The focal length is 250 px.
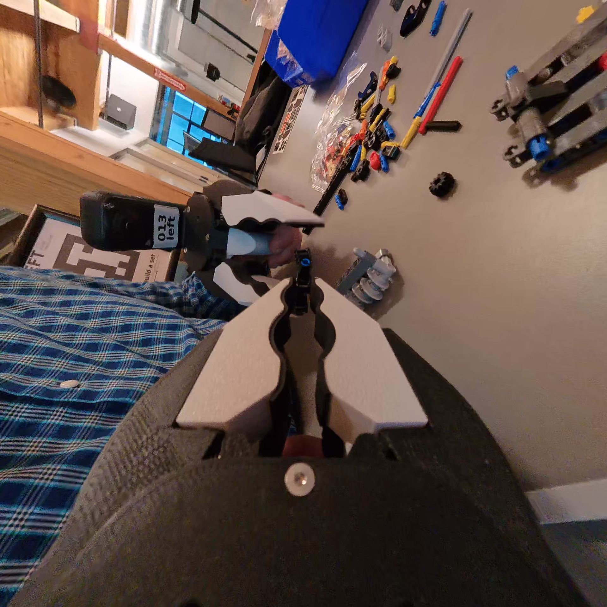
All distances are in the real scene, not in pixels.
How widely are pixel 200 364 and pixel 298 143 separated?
1.773 ft

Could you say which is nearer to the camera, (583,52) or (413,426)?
(413,426)

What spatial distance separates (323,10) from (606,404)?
52.7cm

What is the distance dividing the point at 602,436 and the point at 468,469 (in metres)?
0.060

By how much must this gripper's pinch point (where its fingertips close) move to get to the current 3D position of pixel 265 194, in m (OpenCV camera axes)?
(-0.030, -0.070, 0.044)

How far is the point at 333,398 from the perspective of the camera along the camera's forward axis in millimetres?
70

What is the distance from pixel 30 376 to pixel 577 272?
12.94 inches

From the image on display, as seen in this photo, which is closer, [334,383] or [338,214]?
[334,383]

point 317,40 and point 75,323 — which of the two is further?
point 317,40

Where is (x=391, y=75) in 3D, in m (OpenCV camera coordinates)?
(0.084, -0.218, 0.244)

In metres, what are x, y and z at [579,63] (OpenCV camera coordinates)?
(0.108, -0.094, 0.100)

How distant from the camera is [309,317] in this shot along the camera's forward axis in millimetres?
265

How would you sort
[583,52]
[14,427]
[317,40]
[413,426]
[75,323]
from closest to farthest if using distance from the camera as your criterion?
[413,426]
[583,52]
[14,427]
[75,323]
[317,40]

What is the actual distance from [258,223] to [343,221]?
0.293 ft

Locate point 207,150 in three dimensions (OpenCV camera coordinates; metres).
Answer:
(-0.437, -0.695, 1.156)

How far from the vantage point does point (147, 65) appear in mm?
3852

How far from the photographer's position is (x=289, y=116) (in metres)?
0.654

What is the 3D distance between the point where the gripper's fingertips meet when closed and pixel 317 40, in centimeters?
43.3

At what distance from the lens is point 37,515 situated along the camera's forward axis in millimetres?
134

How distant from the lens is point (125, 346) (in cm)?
24.7

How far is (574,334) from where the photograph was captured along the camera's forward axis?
8.9 centimetres

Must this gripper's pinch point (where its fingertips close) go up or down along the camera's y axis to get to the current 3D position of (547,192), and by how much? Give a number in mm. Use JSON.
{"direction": "up", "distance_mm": 32}

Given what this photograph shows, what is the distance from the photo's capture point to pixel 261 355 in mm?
83

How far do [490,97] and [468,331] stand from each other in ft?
0.444

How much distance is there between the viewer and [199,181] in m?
4.948

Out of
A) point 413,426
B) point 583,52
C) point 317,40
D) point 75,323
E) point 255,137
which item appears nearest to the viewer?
point 413,426

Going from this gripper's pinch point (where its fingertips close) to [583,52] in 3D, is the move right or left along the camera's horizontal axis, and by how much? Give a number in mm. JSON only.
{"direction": "right", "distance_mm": 113}
